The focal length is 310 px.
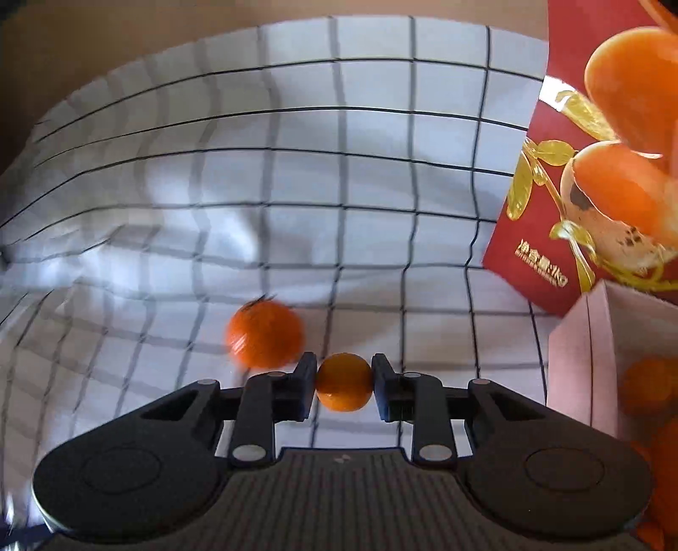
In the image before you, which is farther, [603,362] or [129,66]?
[129,66]

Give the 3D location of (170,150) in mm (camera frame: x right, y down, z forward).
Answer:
(-117, -91, 178)

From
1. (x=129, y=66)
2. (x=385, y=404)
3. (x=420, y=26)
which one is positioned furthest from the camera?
(x=129, y=66)

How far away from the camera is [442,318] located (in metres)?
0.198

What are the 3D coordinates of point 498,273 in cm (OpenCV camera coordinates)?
(11.3, -0.8, 20.8)

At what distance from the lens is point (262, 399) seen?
0.264ft

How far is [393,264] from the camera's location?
20.9 cm

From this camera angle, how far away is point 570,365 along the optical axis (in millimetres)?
139

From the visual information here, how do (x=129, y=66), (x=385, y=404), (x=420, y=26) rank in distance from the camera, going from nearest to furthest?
(x=385, y=404), (x=420, y=26), (x=129, y=66)

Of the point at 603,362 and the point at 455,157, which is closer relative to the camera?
the point at 603,362

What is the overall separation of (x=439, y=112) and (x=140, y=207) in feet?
0.741

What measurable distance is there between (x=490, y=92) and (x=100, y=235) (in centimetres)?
31.7

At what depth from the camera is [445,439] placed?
0.061 metres

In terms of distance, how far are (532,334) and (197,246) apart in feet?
0.764

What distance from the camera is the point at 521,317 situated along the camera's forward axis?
19.3 cm

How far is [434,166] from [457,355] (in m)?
0.129

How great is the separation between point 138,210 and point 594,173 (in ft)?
0.976

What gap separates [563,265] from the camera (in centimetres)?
15.9

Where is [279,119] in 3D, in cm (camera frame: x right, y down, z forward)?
(-4.4, -11.4, 19.4)

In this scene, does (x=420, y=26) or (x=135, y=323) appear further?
(x=135, y=323)

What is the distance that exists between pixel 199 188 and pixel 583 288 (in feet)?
0.821

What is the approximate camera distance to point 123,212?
207mm

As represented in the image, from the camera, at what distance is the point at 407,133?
19.8cm
